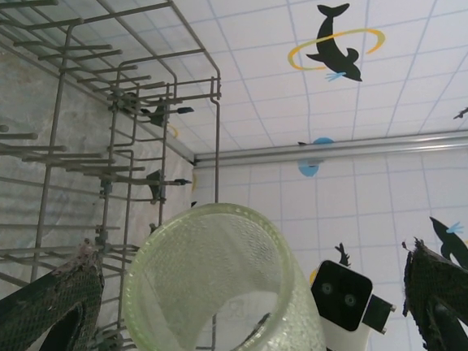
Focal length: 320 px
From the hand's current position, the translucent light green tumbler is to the left.
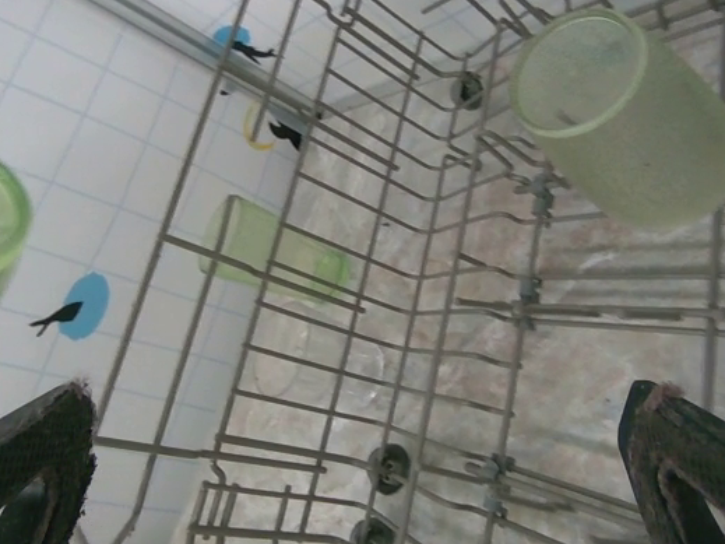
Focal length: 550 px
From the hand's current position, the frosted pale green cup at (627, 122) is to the right.
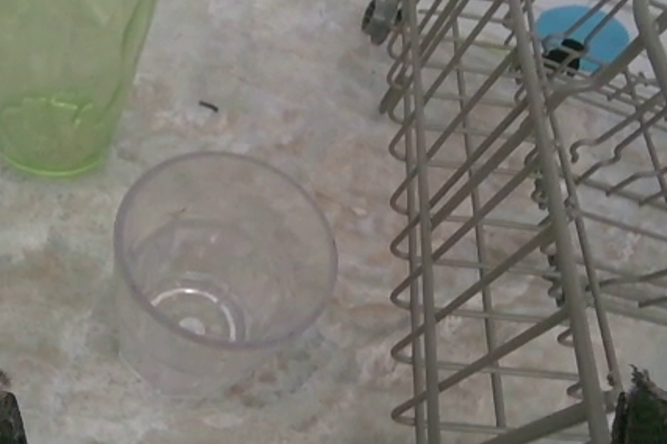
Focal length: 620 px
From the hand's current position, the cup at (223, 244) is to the left.
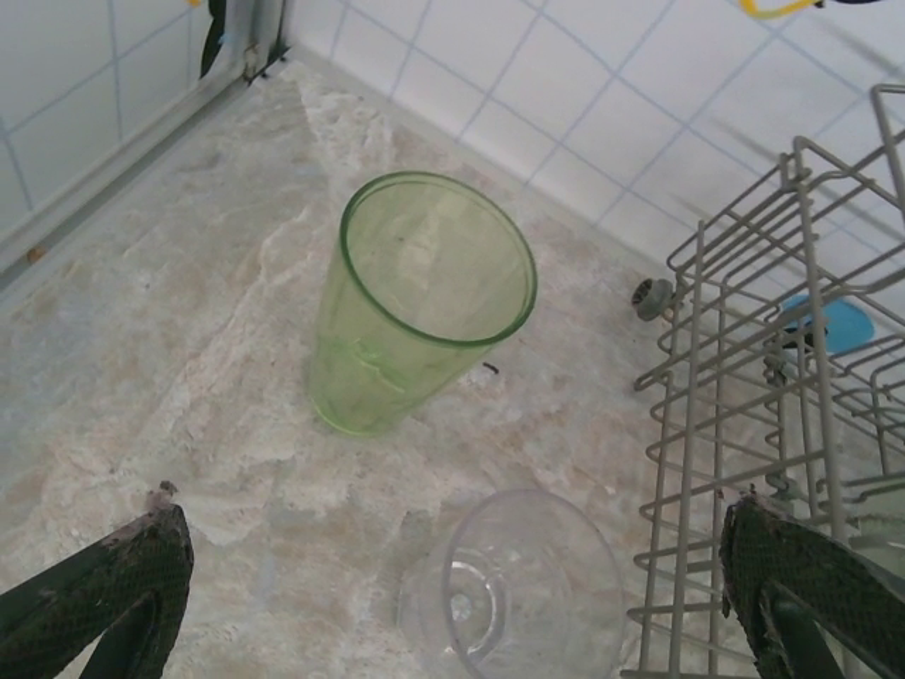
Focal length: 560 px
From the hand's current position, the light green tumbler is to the left.
